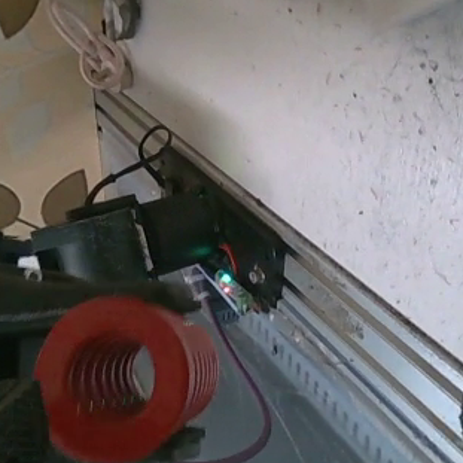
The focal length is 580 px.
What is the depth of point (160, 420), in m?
0.105
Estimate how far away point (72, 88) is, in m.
0.712
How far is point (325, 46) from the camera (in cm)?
33.3
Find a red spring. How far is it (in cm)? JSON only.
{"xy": [101, 419], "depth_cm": 11.1}
